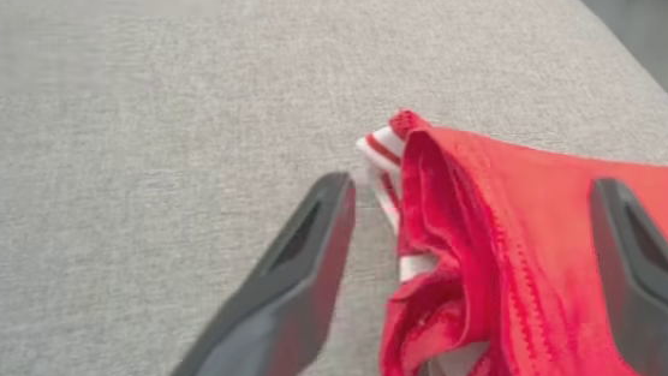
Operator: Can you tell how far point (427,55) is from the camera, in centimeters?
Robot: 30.9 centimeters.
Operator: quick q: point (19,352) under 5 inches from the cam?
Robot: No.
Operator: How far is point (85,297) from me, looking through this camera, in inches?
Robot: 8.2 inches.
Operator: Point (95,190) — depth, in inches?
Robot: 9.4 inches.
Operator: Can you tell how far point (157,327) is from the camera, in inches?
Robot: 7.9 inches.
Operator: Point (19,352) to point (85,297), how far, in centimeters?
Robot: 2.3 centimeters.
